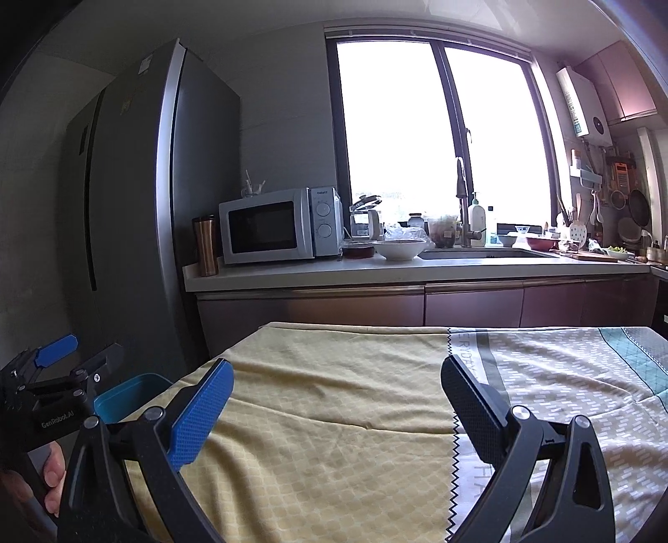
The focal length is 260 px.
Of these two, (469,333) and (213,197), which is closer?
(469,333)

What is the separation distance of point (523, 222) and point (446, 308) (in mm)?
1096

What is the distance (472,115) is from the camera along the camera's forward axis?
3.650 feet

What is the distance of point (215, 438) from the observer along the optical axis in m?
0.220

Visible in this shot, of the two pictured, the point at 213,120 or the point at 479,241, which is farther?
the point at 479,241

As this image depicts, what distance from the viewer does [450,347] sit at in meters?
0.395

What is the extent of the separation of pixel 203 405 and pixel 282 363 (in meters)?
0.323

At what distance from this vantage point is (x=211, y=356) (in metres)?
0.826

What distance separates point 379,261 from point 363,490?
2.297 feet

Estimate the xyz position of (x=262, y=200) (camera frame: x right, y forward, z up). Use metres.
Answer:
(-0.266, 0.863, 0.320)

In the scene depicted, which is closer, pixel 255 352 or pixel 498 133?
pixel 255 352

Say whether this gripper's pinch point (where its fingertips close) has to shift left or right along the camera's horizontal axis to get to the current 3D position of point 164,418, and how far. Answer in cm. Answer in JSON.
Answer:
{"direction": "left", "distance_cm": 5.8}

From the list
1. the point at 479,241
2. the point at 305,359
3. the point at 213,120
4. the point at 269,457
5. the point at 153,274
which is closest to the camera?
the point at 269,457

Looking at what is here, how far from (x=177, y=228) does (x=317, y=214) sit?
0.495 meters

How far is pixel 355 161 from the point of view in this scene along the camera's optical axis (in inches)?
50.12

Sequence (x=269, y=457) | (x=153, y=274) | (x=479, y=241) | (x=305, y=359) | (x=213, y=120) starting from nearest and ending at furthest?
1. (x=269, y=457)
2. (x=305, y=359)
3. (x=153, y=274)
4. (x=213, y=120)
5. (x=479, y=241)

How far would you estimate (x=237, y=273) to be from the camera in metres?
0.772

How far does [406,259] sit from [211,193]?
820 mm

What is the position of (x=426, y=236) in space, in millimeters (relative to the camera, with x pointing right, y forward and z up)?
(423, 1126, 245)

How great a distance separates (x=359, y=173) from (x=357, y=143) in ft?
0.592

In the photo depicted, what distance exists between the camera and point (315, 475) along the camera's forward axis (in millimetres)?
186

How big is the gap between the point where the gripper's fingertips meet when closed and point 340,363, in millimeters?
268

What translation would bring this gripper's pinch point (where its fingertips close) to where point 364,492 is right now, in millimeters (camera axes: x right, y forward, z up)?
(23, 36, -134)

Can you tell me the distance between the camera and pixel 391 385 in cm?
31.6

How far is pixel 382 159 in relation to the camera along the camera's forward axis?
1252mm

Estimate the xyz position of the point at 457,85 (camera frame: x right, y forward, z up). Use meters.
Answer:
(0.748, 1.065, 1.252)

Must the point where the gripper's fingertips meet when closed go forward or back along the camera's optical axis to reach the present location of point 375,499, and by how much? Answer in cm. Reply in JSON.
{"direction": "forward", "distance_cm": 2.7}
